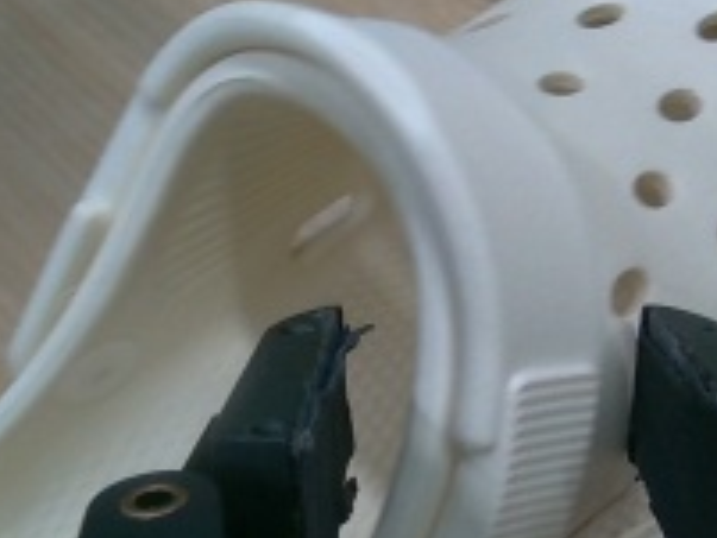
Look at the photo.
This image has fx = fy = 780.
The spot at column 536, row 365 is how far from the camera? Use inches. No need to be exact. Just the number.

4

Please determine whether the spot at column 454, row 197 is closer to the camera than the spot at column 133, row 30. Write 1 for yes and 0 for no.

1

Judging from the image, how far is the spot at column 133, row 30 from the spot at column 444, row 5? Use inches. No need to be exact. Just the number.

4

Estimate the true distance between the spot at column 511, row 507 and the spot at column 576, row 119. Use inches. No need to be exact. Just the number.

2

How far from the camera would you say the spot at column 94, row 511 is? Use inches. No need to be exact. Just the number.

3

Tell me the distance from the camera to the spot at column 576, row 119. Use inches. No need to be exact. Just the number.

4

